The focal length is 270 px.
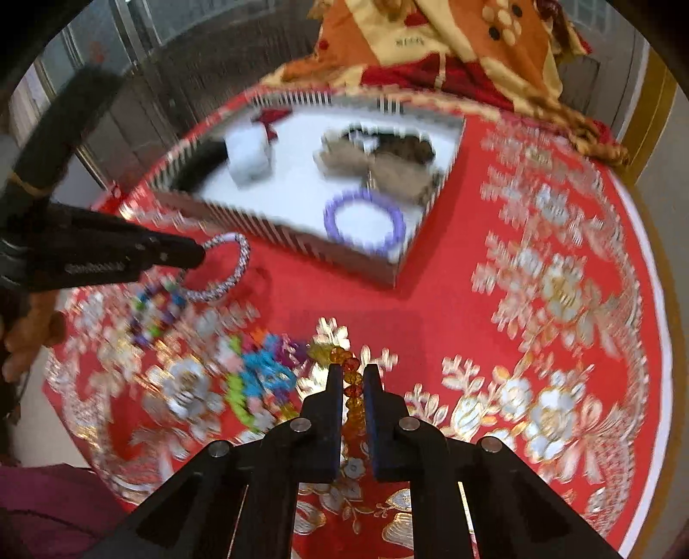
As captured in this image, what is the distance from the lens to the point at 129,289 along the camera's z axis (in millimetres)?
217

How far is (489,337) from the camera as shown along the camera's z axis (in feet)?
0.532

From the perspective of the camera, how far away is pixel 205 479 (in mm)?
54

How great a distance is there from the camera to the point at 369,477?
0.439 ft

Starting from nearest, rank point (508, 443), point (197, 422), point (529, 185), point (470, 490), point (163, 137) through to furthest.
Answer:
point (470, 490), point (508, 443), point (197, 422), point (529, 185), point (163, 137)

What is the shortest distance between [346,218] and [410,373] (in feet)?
0.432

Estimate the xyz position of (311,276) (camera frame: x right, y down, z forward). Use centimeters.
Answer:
(-2.6, -2.1, 19.6)

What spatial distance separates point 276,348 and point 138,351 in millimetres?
145

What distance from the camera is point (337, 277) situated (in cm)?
19.3

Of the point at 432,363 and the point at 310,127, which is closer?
the point at 432,363

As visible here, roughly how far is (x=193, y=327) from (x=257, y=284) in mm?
65

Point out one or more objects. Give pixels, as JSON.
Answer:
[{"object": "amber bead bracelet", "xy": [345, 361]}]

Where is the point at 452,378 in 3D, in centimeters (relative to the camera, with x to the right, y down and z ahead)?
(6.7, 4.6, 15.4)

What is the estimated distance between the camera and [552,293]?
169 mm

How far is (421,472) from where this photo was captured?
6.1 cm

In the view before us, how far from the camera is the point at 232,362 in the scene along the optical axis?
16.2 cm

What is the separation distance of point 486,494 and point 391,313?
0.442ft

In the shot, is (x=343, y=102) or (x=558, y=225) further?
(x=343, y=102)
